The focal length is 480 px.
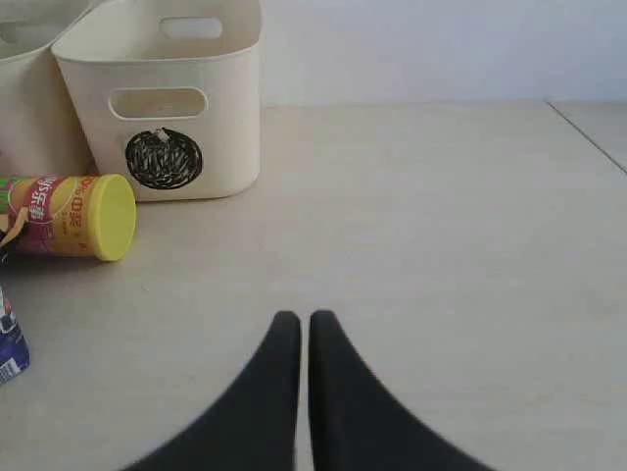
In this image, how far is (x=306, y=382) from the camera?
10.3 centimetres

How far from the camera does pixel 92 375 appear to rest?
1.047 ft

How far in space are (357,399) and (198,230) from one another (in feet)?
1.268

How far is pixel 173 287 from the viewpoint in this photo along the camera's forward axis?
38.5cm

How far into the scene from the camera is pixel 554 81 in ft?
2.178

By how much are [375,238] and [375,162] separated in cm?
14.2

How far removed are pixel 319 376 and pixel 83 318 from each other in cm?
31.9

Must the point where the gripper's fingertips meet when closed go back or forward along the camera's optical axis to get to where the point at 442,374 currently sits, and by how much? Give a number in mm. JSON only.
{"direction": "forward", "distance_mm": 198}

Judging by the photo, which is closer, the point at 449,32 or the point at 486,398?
the point at 486,398

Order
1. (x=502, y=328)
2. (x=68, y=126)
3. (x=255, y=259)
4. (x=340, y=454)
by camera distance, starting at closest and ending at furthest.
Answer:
(x=340, y=454), (x=502, y=328), (x=255, y=259), (x=68, y=126)

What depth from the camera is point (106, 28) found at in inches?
21.02

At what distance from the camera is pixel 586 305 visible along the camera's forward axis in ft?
1.207

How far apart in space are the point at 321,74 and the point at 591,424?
0.495 meters

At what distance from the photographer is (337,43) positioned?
619 mm

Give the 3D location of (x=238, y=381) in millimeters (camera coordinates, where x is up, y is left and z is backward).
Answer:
(-29, 13, -84)

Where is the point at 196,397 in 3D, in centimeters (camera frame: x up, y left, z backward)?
(-11.5, 7.2, -30.5)

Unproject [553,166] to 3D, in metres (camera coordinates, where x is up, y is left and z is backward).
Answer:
(0.054, -0.269, -0.541)

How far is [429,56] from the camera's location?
0.634 meters

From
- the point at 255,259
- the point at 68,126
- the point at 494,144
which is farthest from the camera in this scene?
the point at 494,144

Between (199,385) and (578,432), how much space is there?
231 millimetres

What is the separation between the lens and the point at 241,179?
1.581 feet

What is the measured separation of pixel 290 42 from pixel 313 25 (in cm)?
3.7

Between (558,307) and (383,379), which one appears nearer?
(383,379)

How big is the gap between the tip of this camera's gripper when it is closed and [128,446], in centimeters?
21.5

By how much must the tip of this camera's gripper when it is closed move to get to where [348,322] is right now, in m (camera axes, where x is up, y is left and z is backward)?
(-0.047, -0.028, -0.234)

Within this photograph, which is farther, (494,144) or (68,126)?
(494,144)

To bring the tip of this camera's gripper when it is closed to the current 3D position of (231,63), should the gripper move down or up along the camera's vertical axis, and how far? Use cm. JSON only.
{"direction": "up", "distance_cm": 15.7}
